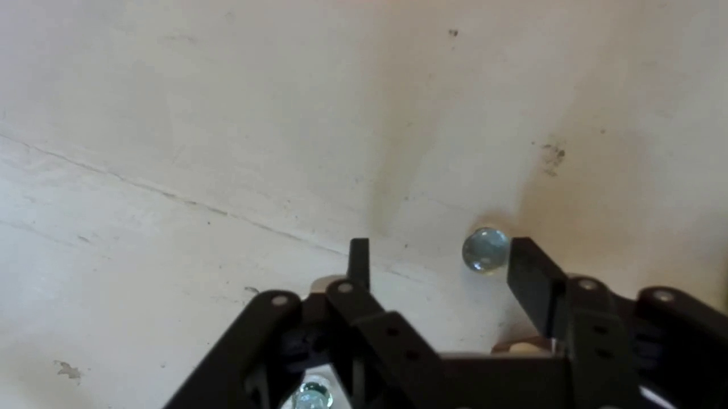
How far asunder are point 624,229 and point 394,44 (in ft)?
0.391

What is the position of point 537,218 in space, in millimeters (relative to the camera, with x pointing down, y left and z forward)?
(5, -69, 171)

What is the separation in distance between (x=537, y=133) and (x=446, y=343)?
97 mm

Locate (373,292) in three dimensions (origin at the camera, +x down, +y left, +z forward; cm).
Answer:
(3.7, -0.3, 18.1)

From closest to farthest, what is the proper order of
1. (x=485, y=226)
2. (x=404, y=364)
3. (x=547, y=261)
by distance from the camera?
(x=404, y=364), (x=547, y=261), (x=485, y=226)

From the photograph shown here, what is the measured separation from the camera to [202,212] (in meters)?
0.175

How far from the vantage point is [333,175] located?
0.170 metres

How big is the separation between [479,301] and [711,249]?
3.80 inches

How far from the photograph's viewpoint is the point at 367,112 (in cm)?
16.3

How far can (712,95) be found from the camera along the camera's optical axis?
0.516ft

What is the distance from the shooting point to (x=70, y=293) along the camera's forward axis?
0.187m

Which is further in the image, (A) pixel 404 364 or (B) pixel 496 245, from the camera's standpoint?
(B) pixel 496 245

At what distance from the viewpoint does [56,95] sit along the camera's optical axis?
0.546 feet

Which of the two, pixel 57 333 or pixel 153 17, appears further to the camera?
pixel 57 333

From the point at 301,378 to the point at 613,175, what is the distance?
14.0 cm

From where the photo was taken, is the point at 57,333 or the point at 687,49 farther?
the point at 57,333

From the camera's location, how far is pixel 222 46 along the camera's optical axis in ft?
0.523

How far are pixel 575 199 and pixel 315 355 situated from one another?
0.393 ft

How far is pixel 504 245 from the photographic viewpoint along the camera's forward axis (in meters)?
0.172

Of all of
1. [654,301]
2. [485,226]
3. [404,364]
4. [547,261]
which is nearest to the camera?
[404,364]

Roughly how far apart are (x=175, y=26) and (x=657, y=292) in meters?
0.185

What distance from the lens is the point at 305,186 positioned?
171 millimetres

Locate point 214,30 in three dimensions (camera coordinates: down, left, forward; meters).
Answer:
(-0.067, 0.058, 0.159)
